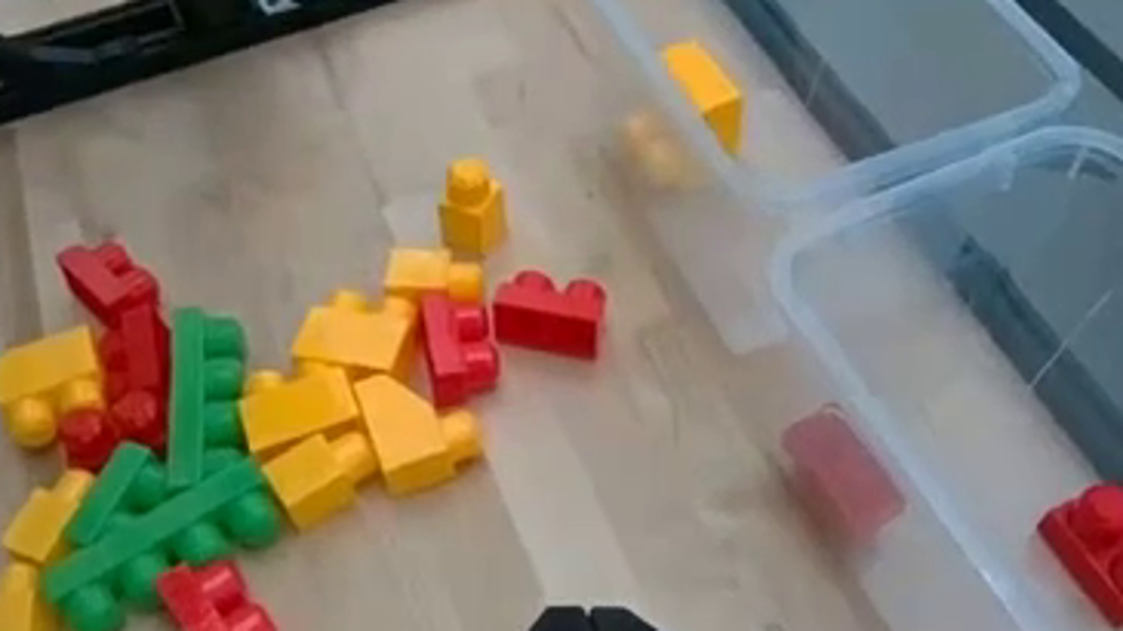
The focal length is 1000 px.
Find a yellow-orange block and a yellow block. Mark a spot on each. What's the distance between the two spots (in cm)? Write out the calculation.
Yellow-orange block: at (423, 441), depth ≈ 54.1 cm
Yellow block: at (35, 537), depth ≈ 52.8 cm
Gap across the image ≈ 21.2 cm
Depth gap = 54.1 - 52.8 = 1.3 cm
Total distance = √(gap across the image² + depth gap²) = √(21.2² + 1.3²) = 21.2 cm
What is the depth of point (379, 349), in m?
0.58
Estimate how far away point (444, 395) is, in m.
0.58
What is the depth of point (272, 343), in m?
0.62
